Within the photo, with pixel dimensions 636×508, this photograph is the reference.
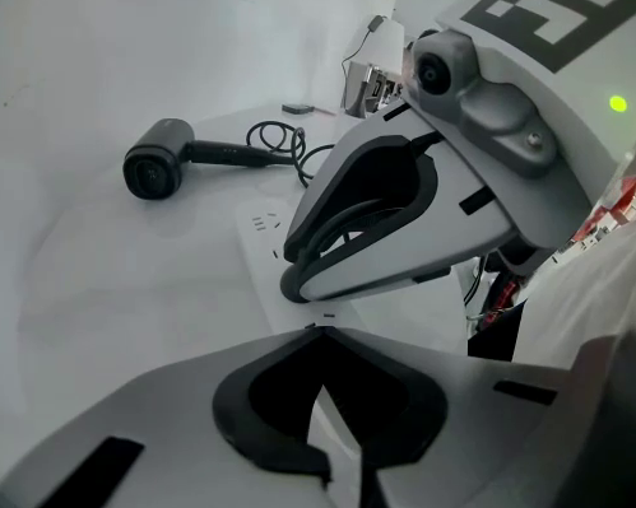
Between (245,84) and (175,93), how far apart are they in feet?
0.735

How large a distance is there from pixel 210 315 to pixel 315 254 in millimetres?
96

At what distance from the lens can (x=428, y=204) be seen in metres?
0.085

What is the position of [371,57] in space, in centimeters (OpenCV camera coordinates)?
(19.7, -70.6, 47.6)

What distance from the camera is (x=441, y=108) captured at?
7.7 cm

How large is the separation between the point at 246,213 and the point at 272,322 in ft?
0.406

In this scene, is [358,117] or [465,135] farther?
[358,117]

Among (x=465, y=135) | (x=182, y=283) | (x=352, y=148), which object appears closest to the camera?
(x=465, y=135)

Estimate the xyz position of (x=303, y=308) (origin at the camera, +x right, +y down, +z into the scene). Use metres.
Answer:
(-0.011, 0.045, 0.154)

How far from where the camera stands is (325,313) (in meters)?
0.155

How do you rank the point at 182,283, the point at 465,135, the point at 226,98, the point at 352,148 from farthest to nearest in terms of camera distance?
the point at 226,98, the point at 182,283, the point at 352,148, the point at 465,135

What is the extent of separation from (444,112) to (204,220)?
0.228m

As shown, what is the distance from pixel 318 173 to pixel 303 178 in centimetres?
14.7

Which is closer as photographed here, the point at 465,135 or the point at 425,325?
the point at 465,135

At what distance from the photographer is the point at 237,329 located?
0.137 m

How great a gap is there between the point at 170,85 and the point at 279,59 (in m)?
0.398

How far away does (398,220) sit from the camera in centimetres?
9.3

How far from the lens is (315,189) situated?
0.400ft

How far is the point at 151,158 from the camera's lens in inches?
5.88

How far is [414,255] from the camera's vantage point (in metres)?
0.087

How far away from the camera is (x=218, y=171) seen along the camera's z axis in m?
0.246

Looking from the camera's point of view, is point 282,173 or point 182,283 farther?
point 282,173

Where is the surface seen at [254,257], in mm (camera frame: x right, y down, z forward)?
(-59, 4, 174)
